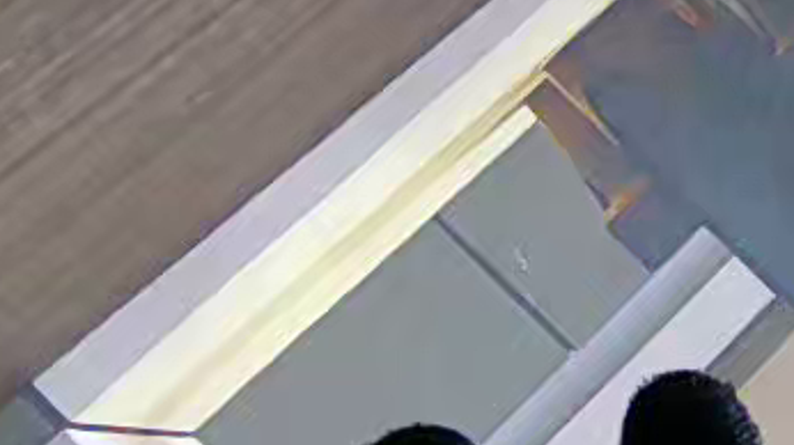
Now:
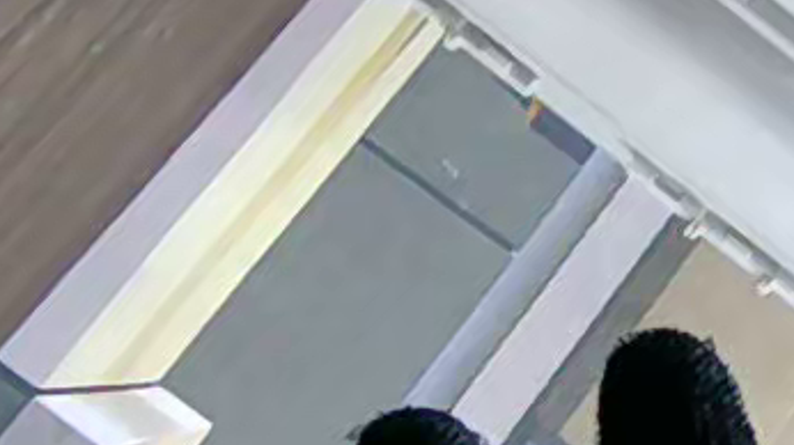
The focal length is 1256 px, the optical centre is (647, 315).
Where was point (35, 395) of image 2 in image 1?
[65, 428]
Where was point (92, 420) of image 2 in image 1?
out of view
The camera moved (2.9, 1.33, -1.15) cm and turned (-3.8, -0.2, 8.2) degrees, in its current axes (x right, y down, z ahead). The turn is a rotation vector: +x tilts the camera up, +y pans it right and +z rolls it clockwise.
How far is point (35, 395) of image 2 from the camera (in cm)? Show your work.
Same point in image 1: (65, 428)
Lens distortion: small
Without the rotation = (65, 428) rotated by (3.8, 0.2, -8.2) degrees = (90, 425)
Disparity in x = 90 - 35 = 55 px
Pixels from centre = 90 - 647 = -557 px
Depth = (focal length * move right - pixels from centre * move ahead) / disparity = (1256 * 2.9 - (-557) * (-1.15)) / 55 = (3642.4 - 640.55) / 55 = 3001.85 / 55 = 54.6 cm
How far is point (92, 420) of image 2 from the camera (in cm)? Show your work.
Same point in image 1: out of view, so can't triangulate
Estimated depth: about 54.3 cm
